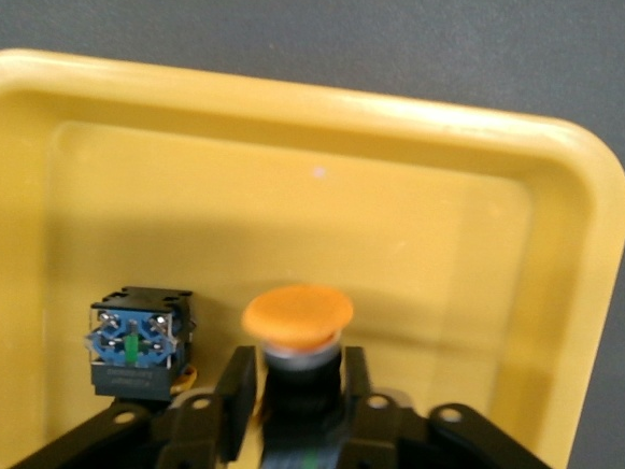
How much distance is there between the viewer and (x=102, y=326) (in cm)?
16.6

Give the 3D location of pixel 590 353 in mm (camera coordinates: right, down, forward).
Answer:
(112, 48, 166)

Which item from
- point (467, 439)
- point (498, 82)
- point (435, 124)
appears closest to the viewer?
point (467, 439)

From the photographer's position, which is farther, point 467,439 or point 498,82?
point 498,82

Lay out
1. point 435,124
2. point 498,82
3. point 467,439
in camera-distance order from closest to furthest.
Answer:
point 467,439 → point 435,124 → point 498,82

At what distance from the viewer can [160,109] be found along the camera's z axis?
0.520 feet

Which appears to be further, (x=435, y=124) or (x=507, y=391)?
(x=507, y=391)

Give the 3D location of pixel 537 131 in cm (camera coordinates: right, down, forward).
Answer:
(8.4, -3.8, 15.3)

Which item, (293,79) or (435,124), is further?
(293,79)

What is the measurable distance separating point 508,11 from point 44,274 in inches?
9.28

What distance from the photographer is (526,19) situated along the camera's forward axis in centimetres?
17.1

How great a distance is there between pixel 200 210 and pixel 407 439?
0.418 feet

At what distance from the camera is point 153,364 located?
16.7 centimetres

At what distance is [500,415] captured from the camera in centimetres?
19.6

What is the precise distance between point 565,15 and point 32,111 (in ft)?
0.73

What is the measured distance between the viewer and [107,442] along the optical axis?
100 mm

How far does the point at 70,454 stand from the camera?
96 mm

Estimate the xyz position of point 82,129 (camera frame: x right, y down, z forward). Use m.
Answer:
(-0.101, -0.046, 0.182)

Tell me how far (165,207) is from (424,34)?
0.14 m

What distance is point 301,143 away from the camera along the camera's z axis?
176 mm

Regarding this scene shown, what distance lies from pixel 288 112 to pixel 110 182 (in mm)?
91

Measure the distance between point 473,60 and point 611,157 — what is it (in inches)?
2.61

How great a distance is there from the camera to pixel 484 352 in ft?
0.64
